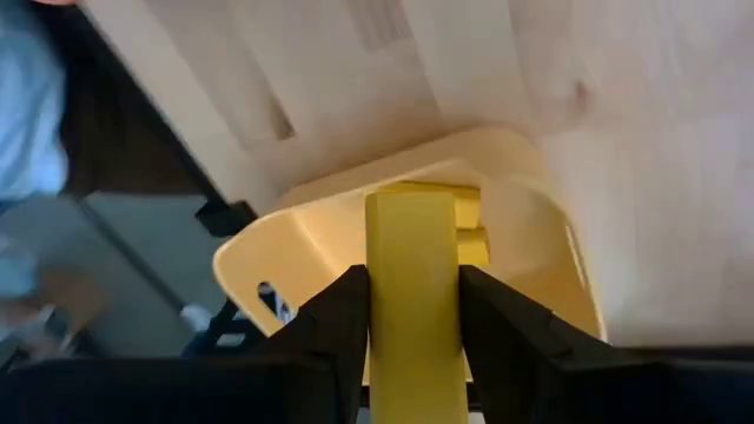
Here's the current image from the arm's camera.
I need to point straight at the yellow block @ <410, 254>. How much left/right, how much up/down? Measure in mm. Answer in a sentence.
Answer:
The alignment correction needed for the yellow block @ <410, 254> in the gripper frame is 3 millimeters to the left and 11 millimeters up.
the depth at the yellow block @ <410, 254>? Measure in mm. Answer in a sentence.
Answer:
The camera's distance to the yellow block @ <410, 254> comes out to 98 millimeters.
